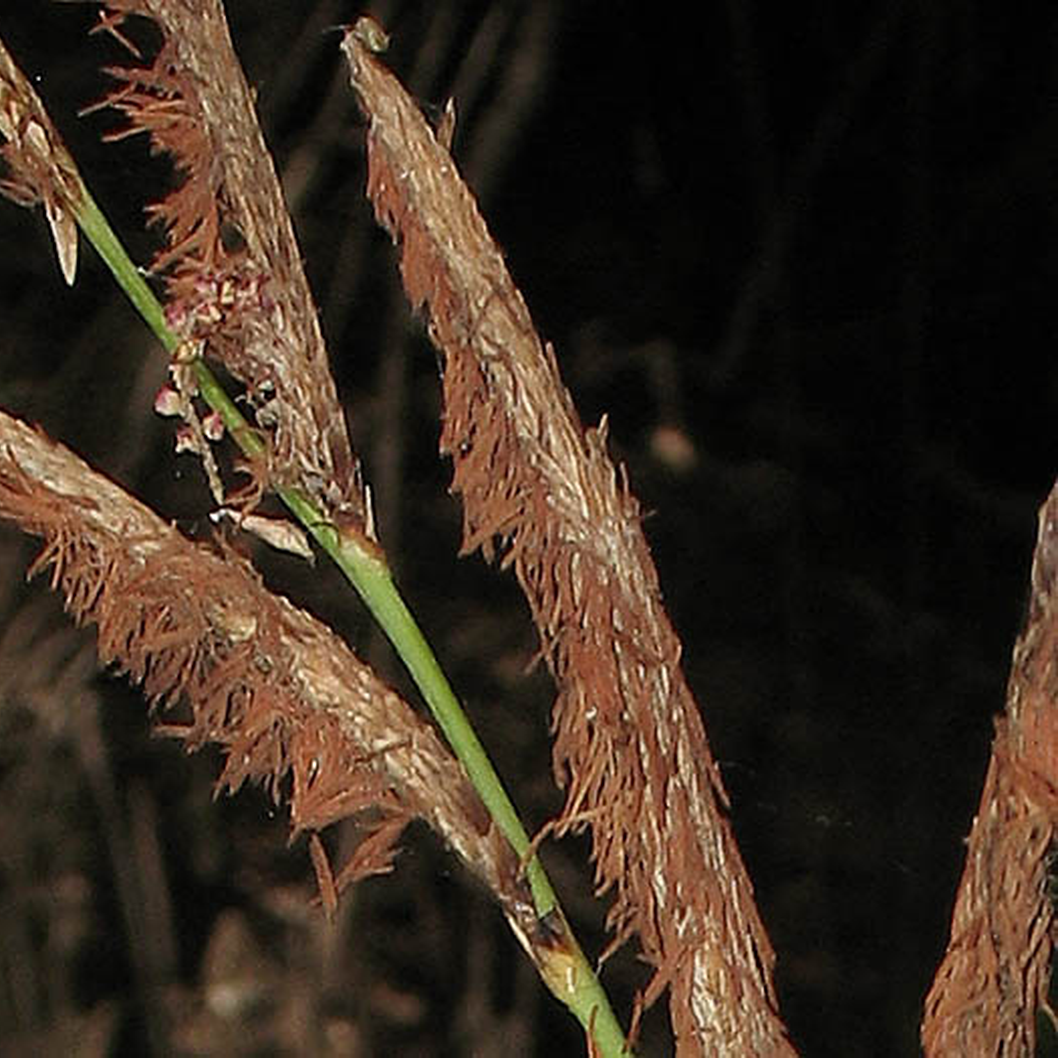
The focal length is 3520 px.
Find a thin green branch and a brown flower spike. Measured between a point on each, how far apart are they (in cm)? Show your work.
Thin green branch: pixel (404, 641), depth ≈ 17.2 cm
Brown flower spike: pixel (577, 597), depth ≈ 17.2 cm
Offset in the image plane ≈ 0.9 cm
Depth offset = 17.2 − 17.2 = 0.0 cm
Distance = √(offset in the image plane² + depth offset²) = √(0.9² + 0.0²) = 0.9 cm
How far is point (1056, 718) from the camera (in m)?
0.165
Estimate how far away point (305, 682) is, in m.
0.172
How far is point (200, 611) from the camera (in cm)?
17.2
